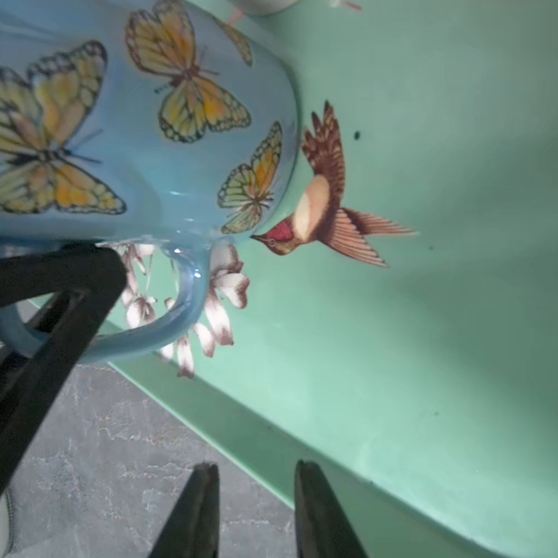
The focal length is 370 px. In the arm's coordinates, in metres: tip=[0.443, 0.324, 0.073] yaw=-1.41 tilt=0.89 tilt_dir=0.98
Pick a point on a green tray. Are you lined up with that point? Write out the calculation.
Green tray: at (542, 227)
Spot straight below the gripper: (359, 430)
Error right in the picture ≈ 0.056 m
Error up in the picture ≈ 0.062 m
Picture right, in the arm's axes = (cos(yaw), sin(yaw)) = (cos(-1.41), sin(-1.41)) = (0.160, -0.987)
Picture up, in the arm's axes = (-sin(yaw), cos(yaw)) = (0.987, 0.160)
Move = error right × picture right + error up × picture up = 0.056 × (0.160, -0.987) + 0.062 × (0.987, 0.160) = (0.070, -0.045) m
New position = tip + move = (0.443, 0.324) + (0.070, -0.045) = (0.513, 0.279) m
Length of the move = √(0.070² + (-0.045)²) = 0.083 m
Lined up (within 0.02 m)? 0.083 ≥ 0.02, so no
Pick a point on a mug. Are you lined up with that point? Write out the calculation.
Mug: at (108, 127)
Spot straight below the gripper: (359, 430)
Error right in the picture ≈ -0.026 m
Error up in the picture ≈ 0.085 m
Picture right, in the arm's axes = (cos(yaw), sin(yaw)) = (cos(-1.41), sin(-1.41)) = (0.160, -0.987)
Picture up, in the arm's axes = (-sin(yaw), cos(yaw)) = (0.987, 0.160)
Move = error right × picture right + error up × picture up = -0.026 × (0.160, -0.987) + 0.085 × (0.987, 0.160) = (0.080, 0.039) m
New position = tip + move = (0.443, 0.324) + (0.080, 0.039) = (0.523, 0.363) m
Length of the move = √(0.080² + 0.039²) = 0.089 m
Lined up (within 0.02 m)? 0.089 ≥ 0.02, so no
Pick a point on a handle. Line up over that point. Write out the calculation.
Handle: at (174, 313)
Spot straight below the gripper: (359, 430)
Error right in the picture ≈ -0.060 m
Error up in the picture ≈ 0.039 m
Picture right, in the arm's axes = (cos(yaw), sin(yaw)) = (cos(-1.41), sin(-1.41)) = (0.160, -0.987)
Picture up, in the arm's axes = (-sin(yaw), cos(yaw)) = (0.987, 0.160)
Move = error right × picture right + error up × picture up = -0.060 × (0.160, -0.987) + 0.039 × (0.987, 0.160) = (0.029, 0.065) m
New position = tip + move = (0.443, 0.324) + (0.029, 0.065) = (0.472, 0.389) m
Length of the move = √(0.029² + 0.065²) = 0.071 m
Lined up to begin with (within 0.02 m)? 0.071 ≥ 0.02, so no
